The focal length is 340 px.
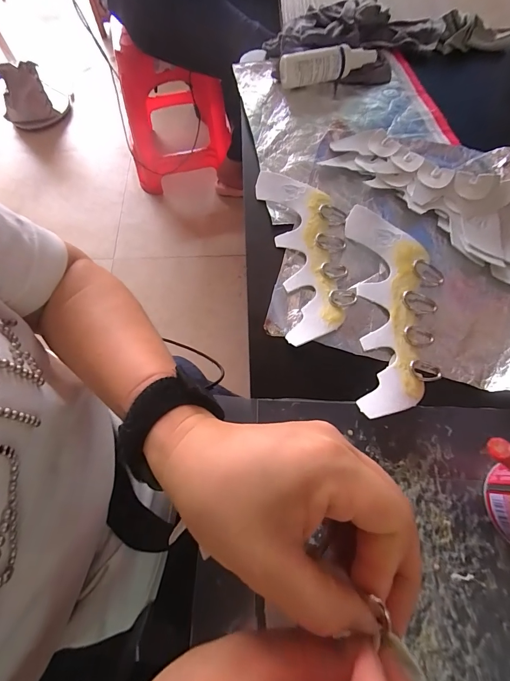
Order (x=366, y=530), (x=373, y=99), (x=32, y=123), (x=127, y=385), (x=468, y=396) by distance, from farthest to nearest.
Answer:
(x=32, y=123) → (x=373, y=99) → (x=468, y=396) → (x=127, y=385) → (x=366, y=530)

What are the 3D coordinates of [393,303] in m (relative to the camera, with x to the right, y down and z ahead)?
(0.131, -0.038, 0.333)

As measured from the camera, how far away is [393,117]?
17.10 inches

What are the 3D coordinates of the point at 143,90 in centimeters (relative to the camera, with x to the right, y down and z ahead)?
(-37.8, -85.4, 104.9)

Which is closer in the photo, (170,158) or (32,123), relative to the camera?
(170,158)

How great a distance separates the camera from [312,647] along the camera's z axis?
0.15m

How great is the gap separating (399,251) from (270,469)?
0.29 metres

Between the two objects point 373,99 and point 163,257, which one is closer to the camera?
point 373,99

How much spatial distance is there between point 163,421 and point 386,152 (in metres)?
0.40

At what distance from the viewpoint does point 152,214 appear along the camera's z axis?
124.4 centimetres

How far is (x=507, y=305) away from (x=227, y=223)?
1054mm

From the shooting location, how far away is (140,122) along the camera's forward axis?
1.11 metres

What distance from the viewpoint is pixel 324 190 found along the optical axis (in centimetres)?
38.3

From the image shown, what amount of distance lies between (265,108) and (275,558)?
0.50 m

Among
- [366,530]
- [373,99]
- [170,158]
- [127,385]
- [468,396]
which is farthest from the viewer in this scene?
[170,158]

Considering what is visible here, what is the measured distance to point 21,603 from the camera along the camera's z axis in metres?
0.20

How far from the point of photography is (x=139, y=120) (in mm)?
1106

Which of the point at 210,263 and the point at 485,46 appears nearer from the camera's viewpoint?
the point at 485,46

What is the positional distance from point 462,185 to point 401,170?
0.212 ft

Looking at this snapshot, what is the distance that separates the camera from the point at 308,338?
310 millimetres

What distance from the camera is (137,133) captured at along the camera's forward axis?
1.13 metres

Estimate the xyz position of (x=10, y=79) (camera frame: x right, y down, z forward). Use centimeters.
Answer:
(-104.1, -111.2, 127.0)
